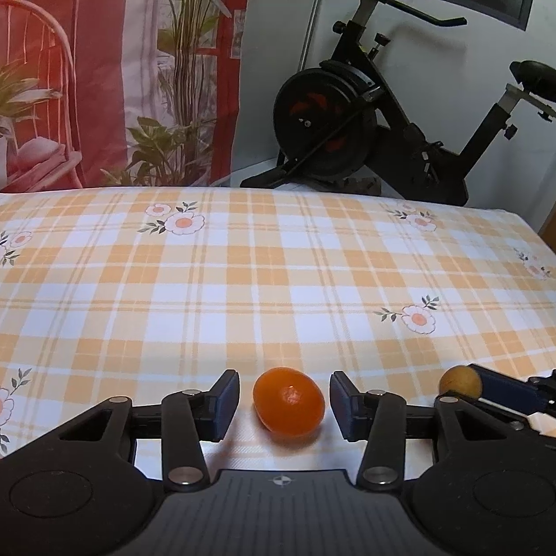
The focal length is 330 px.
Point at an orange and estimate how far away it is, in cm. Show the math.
Pixel: (288, 402)
Endpoints: (261, 421), (314, 382)
Size in the image = sqrt((314 - 261)^2 + (421 - 382)^2) = 66 px
Actual size: about 3.4 cm
Depth = focal length * actual size / size in the image = 330 * 3.4 / 66 = 17.0 cm
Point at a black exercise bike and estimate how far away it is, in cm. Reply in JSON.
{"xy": [328, 130], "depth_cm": 112.9}
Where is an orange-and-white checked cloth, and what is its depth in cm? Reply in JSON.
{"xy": [69, 300], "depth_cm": 21.7}
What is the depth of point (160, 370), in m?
0.193
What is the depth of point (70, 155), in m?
0.476
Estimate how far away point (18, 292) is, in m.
0.213
